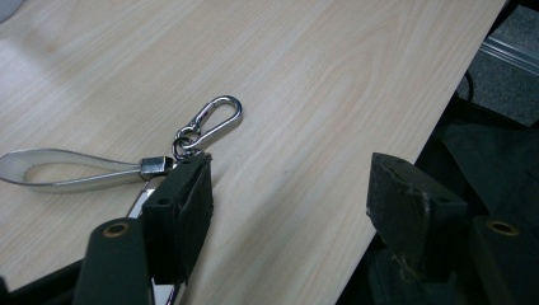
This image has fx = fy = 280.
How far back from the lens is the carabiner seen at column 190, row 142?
Roughly 161 millimetres.
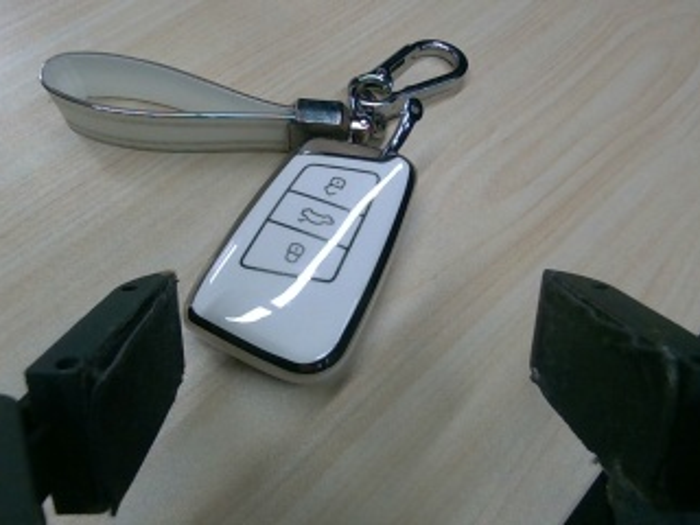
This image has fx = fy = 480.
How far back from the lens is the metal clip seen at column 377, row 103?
Roughly 146 millimetres.
